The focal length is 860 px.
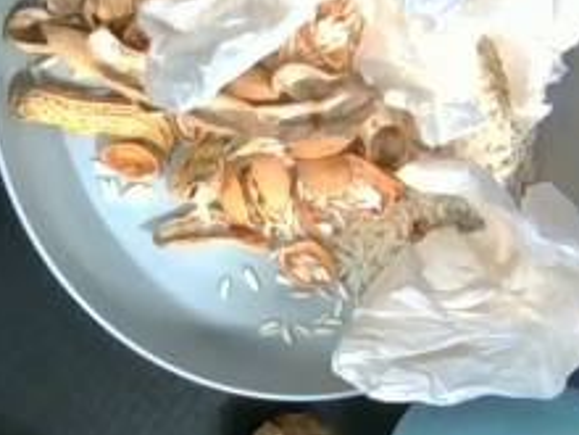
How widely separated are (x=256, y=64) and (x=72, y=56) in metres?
0.048

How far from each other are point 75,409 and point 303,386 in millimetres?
66

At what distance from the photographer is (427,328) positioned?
0.252 m

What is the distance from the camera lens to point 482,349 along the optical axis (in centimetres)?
24.8

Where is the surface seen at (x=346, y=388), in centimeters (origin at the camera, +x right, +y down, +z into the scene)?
(1.5, 4.9, 25.2)

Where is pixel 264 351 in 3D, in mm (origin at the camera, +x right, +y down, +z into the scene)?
(-8, 39, 254)

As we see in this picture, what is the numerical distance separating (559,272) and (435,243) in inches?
1.54

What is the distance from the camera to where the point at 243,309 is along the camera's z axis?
25.5 cm

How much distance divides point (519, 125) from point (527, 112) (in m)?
0.013

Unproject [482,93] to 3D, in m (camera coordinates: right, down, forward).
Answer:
(0.053, -0.035, 0.271)

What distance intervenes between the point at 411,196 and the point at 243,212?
53 mm

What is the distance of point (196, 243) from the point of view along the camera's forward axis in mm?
242

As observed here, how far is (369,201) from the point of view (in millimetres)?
253

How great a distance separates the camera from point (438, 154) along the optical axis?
25.4cm

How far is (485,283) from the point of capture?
10.03 inches

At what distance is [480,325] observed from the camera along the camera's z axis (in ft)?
0.822

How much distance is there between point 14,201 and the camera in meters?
0.211

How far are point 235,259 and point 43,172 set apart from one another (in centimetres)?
6.2
